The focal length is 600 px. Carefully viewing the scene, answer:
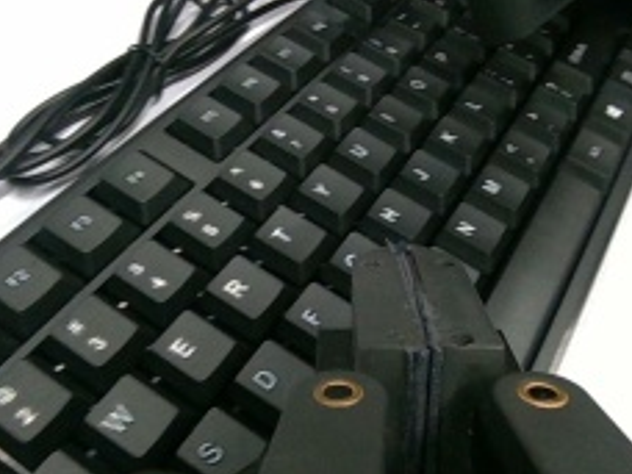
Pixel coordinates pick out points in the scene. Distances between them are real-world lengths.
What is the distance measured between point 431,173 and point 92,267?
0.09m

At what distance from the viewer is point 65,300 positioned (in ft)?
0.46

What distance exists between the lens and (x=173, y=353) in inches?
5.19

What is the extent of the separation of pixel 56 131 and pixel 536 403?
171 mm

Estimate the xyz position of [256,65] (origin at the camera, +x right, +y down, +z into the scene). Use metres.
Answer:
(-0.019, -0.055, 0.195)

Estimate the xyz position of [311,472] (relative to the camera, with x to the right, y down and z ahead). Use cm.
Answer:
(0.0, 2.2, 5.5)

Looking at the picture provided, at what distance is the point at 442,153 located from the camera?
18.1 cm

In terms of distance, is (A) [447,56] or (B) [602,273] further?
(A) [447,56]

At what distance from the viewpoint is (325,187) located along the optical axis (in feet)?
0.54

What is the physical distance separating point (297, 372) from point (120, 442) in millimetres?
39

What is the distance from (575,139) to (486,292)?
68mm

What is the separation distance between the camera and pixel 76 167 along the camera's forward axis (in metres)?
0.18

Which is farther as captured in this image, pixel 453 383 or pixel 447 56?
pixel 447 56

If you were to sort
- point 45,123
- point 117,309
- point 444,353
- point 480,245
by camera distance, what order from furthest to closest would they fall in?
point 45,123, point 480,245, point 117,309, point 444,353

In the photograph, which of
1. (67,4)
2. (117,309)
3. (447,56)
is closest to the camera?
(117,309)

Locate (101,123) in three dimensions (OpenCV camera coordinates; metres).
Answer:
(-0.064, -0.034, 0.185)

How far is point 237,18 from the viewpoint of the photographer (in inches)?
9.31

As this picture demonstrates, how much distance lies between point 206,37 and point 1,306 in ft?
0.41

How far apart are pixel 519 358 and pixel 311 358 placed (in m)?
0.05

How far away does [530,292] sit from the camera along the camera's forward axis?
6.09 inches

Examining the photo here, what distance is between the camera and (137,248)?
14.9 cm

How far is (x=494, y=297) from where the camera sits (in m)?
0.15

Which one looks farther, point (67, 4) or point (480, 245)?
point (67, 4)
